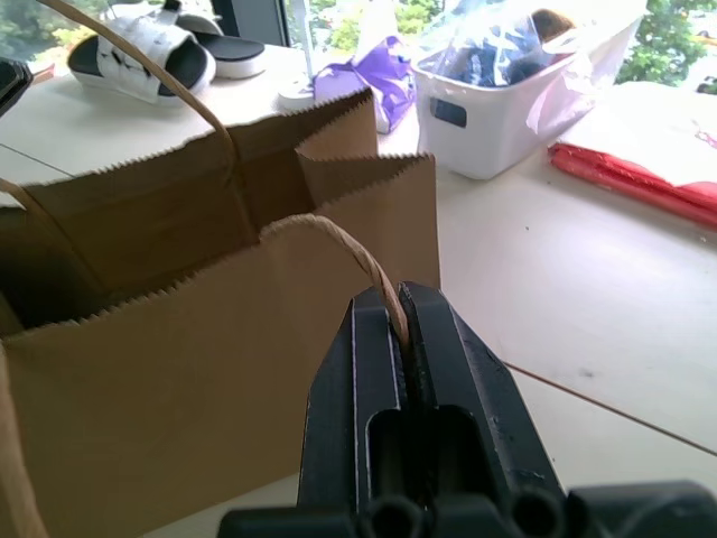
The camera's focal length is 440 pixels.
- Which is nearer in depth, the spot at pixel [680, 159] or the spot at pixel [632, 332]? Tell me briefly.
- That's the spot at pixel [632, 332].
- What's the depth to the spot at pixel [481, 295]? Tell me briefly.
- About 12.0in.
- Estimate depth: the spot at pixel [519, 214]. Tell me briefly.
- It's about 14.3in away.
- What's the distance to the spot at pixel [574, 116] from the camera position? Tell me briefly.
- About 16.9in.
